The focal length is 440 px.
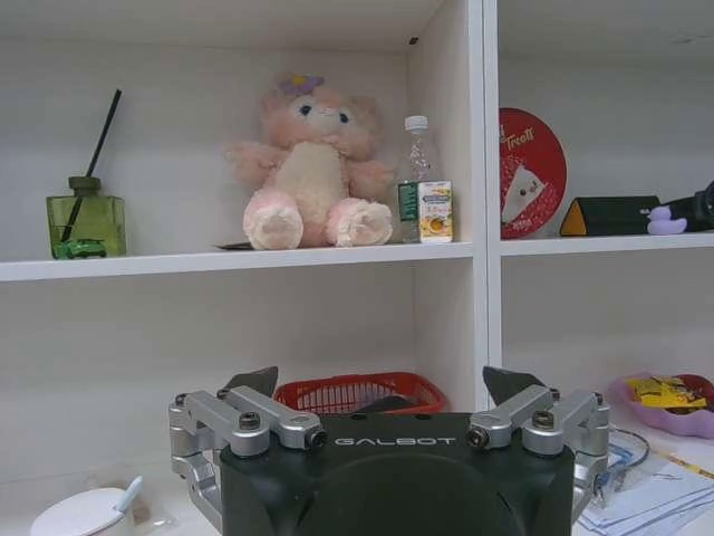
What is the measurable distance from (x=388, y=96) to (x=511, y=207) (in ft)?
0.921

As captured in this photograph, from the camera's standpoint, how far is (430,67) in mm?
654

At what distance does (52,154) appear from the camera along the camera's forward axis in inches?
25.79

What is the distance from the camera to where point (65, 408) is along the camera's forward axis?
2.248 feet

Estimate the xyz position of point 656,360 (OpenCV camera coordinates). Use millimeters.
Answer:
(617, 179, 903)

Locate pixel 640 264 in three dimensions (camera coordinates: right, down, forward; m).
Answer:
(0.566, -0.019, 0.875)

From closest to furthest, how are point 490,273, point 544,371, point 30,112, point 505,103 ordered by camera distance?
point 490,273 → point 30,112 → point 505,103 → point 544,371

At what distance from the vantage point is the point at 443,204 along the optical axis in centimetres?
56.5

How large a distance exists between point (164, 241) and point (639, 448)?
805 mm

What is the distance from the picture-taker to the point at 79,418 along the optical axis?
2.266ft

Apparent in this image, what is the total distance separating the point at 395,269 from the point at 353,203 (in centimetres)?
23.8

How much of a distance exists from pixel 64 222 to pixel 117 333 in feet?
0.606

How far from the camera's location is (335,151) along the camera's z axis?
64.8 centimetres

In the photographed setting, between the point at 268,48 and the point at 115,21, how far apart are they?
0.217 meters

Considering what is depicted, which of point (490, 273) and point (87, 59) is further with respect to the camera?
point (87, 59)

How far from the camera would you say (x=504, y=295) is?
820 mm

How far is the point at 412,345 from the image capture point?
0.797 meters

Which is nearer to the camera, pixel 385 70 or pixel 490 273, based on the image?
pixel 490 273

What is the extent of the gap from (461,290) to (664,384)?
0.446 metres

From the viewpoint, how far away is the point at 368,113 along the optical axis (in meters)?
0.697

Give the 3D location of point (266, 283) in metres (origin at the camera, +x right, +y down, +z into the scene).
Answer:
(-0.155, 0.016, 0.734)

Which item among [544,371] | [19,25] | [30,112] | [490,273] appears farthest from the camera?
[544,371]

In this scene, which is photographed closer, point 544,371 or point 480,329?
point 480,329
